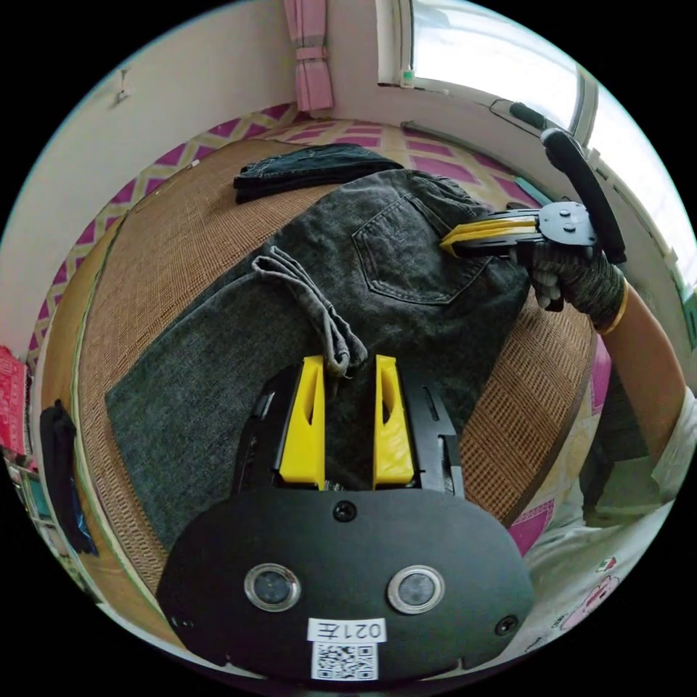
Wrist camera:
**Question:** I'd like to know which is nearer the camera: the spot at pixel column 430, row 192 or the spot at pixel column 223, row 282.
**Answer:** The spot at pixel column 223, row 282.

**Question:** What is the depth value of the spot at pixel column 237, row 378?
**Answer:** Around 17.1 cm.

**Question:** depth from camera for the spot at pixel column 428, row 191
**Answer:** Around 25.3 cm.

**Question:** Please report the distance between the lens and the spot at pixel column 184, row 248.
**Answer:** Around 28.4 cm.

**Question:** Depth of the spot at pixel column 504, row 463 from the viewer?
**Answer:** Around 14.3 cm.

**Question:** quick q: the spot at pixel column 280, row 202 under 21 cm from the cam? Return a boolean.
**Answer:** False

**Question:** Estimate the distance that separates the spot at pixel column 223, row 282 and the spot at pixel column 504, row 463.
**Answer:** Around 36.7 cm.

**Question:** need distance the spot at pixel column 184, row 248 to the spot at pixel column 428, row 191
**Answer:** Around 45.1 cm.

